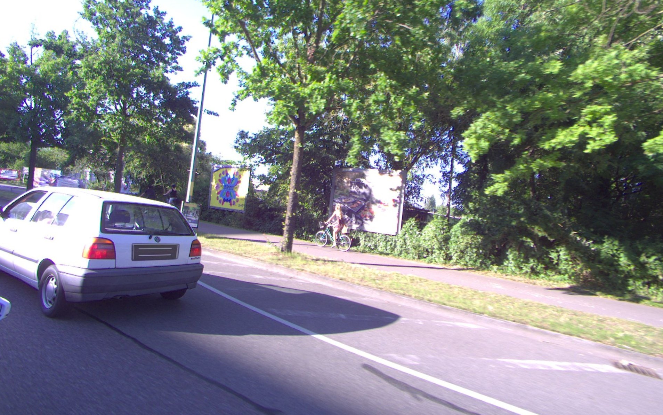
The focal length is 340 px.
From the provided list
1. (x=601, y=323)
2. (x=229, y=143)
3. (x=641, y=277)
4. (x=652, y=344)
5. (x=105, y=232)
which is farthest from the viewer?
(x=229, y=143)

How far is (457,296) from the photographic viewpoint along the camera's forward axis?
7639 millimetres

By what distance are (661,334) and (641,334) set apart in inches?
28.5

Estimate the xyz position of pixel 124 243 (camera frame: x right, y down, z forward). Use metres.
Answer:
(-2.12, 0.36, 3.52)

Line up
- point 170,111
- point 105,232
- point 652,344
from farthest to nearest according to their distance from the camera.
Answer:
1. point 170,111
2. point 652,344
3. point 105,232

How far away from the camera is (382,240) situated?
15697 millimetres

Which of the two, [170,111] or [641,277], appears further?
[170,111]

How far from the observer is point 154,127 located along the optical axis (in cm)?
1786

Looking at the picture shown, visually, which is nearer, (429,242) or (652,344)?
(652,344)

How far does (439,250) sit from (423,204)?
13.8 meters

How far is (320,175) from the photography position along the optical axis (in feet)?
66.5

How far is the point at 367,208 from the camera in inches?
643

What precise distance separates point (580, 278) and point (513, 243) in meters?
2.20

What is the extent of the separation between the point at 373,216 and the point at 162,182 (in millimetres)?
17869

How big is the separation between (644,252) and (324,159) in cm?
1262

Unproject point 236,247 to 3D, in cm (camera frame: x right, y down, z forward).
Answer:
(-313, 126, 1131)

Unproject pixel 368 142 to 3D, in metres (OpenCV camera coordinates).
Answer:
(0.85, -1.45, 8.00)

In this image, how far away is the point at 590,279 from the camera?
11.2 m

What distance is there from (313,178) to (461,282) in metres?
9.93

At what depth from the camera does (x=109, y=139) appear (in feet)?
52.7

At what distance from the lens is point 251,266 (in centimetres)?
884

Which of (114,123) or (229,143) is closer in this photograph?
(114,123)

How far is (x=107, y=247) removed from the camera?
3463 millimetres
